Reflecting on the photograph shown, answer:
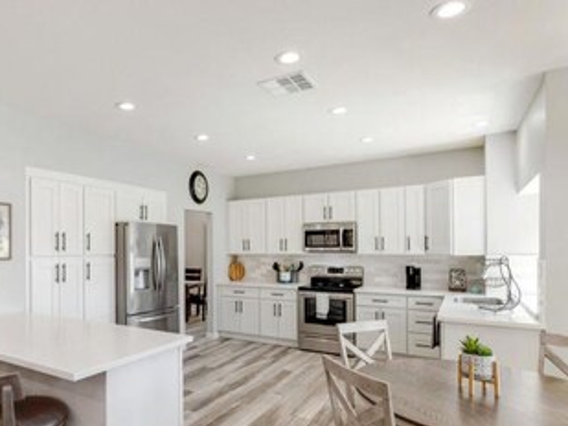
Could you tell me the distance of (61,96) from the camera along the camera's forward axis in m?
3.21

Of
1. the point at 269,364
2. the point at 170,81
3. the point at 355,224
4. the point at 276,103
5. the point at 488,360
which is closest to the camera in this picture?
the point at 488,360

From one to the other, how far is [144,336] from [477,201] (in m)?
4.44

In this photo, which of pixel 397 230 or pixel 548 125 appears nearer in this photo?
pixel 548 125

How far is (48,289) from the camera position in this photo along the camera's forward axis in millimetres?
3587

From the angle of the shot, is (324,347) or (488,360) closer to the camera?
(488,360)

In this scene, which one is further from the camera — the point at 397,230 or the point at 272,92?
the point at 397,230

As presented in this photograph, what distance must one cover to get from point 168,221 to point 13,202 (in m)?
2.30

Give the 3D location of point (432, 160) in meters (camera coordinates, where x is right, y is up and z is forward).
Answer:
(1.85, 0.65, 6.19)

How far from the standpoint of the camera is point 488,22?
2.68m

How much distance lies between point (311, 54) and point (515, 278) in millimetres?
3724

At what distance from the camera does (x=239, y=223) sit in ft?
22.5

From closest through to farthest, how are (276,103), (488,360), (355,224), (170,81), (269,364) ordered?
(488,360) < (170,81) < (276,103) < (269,364) < (355,224)

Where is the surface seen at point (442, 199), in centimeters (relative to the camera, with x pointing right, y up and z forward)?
(182, 13, 571)

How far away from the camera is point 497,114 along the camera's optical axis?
4510mm

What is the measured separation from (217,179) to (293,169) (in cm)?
120

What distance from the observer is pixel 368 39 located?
2.74 meters

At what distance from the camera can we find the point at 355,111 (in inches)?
162

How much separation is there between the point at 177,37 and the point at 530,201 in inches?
166

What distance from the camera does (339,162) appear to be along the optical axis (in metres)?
6.49

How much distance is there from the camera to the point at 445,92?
12.4ft

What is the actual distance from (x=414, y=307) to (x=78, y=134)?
444cm

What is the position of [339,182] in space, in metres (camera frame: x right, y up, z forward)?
(0.72, 0.42, 6.68)
